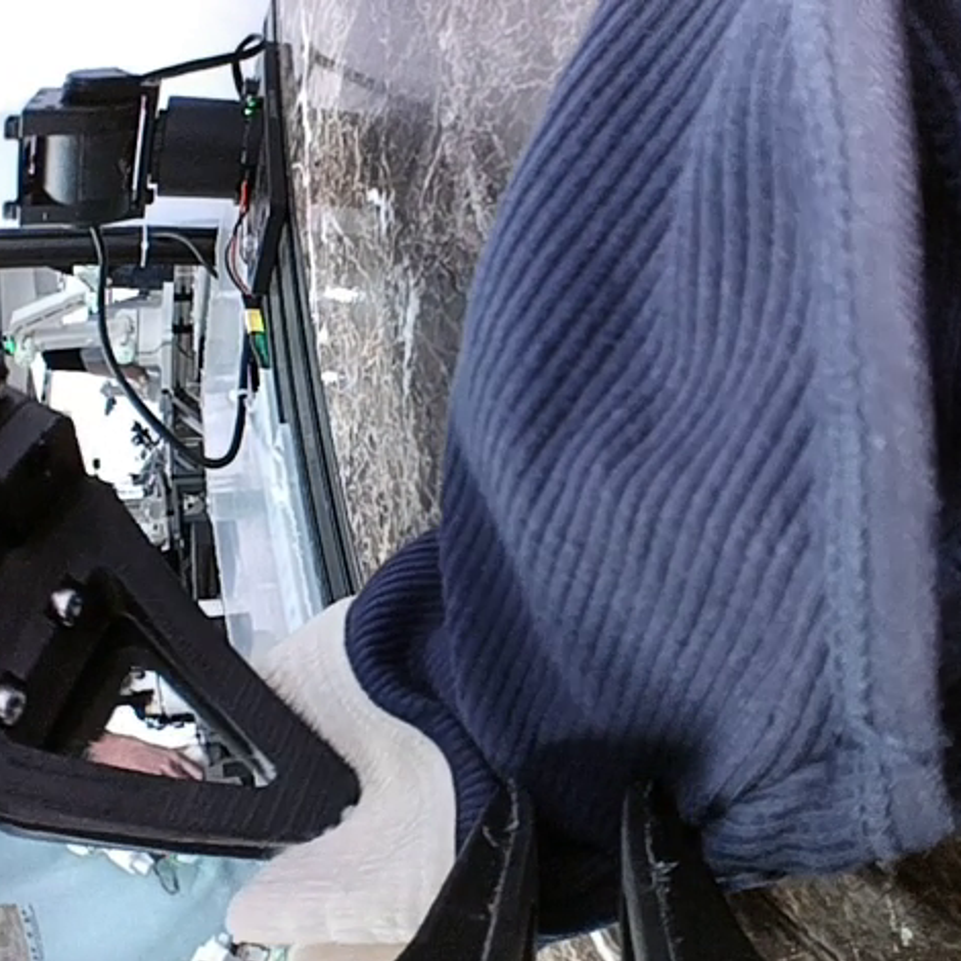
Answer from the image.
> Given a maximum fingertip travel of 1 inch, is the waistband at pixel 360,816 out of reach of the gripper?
Yes
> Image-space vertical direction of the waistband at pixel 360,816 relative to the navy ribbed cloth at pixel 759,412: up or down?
Down
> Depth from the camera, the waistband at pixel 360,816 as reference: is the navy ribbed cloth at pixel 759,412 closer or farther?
Closer
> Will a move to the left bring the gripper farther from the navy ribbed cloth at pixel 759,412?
Yes
